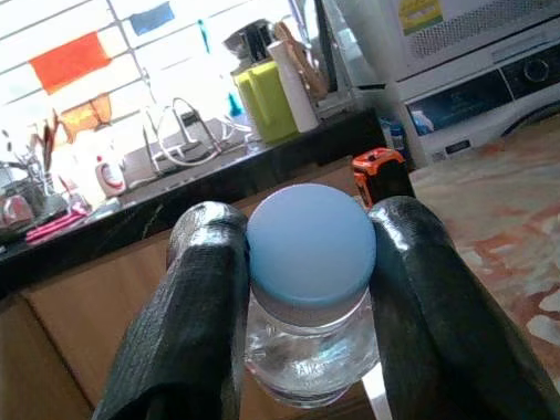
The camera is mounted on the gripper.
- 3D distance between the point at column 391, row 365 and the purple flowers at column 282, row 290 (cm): purple flowers not found
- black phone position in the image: no black phone in view
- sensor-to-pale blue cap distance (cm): 9.3
